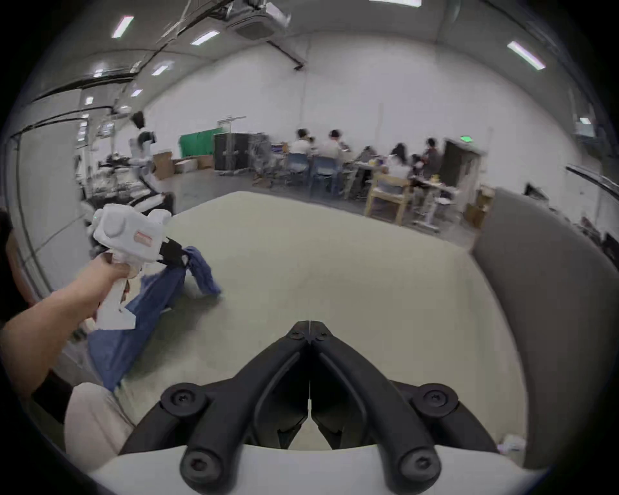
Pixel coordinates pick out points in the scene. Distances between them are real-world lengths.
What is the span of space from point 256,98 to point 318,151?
5097 millimetres

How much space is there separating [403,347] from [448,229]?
362.6 cm

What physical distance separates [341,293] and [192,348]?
0.473 meters

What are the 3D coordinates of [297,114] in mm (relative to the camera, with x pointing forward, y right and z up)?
(5103, -413, 4455)

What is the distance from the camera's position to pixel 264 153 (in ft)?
11.195

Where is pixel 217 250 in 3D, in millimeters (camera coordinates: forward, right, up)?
(727, -394, -12)

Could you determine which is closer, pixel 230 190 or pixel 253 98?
pixel 230 190

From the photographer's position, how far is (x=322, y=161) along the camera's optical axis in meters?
2.827

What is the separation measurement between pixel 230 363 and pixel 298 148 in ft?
11.146

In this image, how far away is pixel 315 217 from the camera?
1149 mm

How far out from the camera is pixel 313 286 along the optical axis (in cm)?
60.5

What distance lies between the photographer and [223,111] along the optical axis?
5.796 m

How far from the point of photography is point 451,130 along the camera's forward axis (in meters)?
3.596

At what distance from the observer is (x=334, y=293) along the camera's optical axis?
587 millimetres

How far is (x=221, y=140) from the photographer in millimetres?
4244

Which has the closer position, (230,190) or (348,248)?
(348,248)

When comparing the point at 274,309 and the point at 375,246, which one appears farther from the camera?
the point at 375,246

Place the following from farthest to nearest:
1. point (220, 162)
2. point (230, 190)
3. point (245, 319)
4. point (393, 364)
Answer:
point (220, 162) > point (230, 190) > point (245, 319) > point (393, 364)

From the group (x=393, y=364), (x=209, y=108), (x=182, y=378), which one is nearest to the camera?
(x=182, y=378)

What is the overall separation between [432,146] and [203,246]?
14.342ft

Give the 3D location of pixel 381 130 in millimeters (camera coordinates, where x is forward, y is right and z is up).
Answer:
(4478, 2154, 3517)

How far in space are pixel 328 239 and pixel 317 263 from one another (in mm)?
219

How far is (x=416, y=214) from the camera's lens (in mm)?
3415
